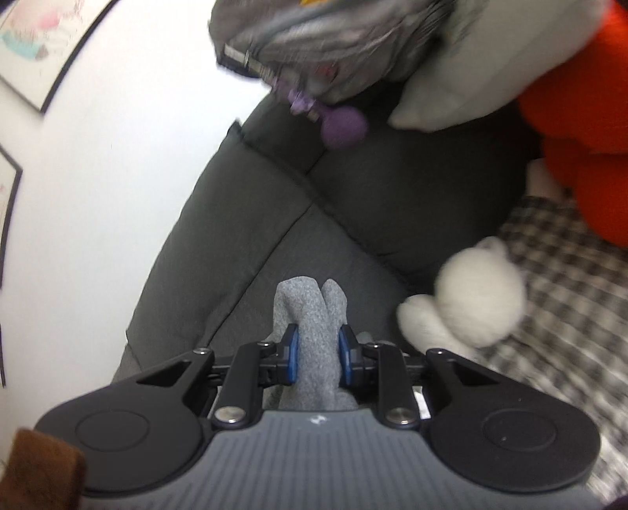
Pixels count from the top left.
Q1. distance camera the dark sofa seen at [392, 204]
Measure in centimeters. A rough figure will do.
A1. 40 centimeters

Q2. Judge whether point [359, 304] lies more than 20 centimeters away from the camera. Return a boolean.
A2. True

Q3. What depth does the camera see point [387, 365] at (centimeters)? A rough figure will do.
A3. 8 centimeters

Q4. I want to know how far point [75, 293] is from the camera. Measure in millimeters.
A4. 637 millimeters

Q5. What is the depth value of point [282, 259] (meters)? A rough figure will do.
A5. 0.42 meters

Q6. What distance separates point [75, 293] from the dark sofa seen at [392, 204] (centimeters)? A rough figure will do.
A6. 86 centimeters

